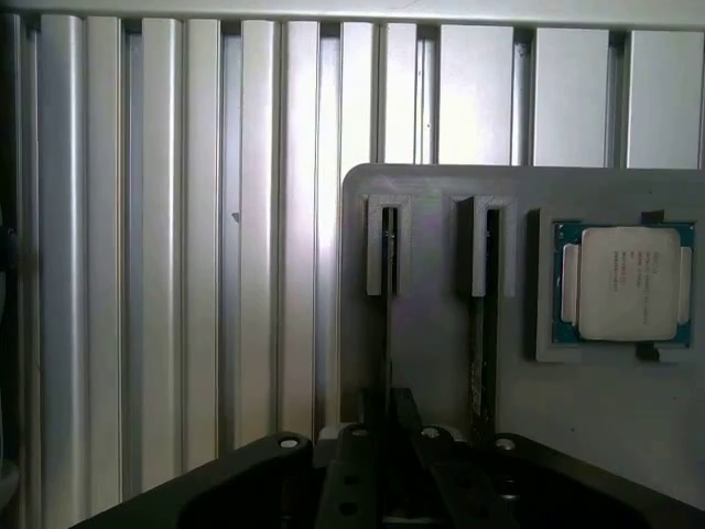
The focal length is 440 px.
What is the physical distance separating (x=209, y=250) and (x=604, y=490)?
151 mm

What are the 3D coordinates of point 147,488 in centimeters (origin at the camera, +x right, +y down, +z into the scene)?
(-8.5, 9.1, 17.8)

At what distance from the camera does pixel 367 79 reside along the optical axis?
175 millimetres

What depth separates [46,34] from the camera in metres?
0.172

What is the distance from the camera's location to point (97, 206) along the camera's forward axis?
175mm

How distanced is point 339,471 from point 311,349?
9.1 centimetres

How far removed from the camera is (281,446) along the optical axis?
0.099 m

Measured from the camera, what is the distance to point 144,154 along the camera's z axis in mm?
174

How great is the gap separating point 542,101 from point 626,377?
117 mm

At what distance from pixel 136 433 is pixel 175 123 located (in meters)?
0.129

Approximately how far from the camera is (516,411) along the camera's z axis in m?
0.173

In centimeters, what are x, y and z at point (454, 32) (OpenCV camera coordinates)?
(4.2, -9.6, 17.4)

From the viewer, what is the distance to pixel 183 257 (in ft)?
0.581

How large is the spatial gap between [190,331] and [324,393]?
0.061 metres

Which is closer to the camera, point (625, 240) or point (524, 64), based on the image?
point (625, 240)

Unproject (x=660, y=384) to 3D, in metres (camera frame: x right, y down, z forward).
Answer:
(0.125, 0.046, 0.173)

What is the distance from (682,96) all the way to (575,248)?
0.086 metres

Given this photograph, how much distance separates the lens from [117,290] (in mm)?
176

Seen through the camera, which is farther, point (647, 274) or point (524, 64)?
point (524, 64)

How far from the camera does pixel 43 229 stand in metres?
0.175
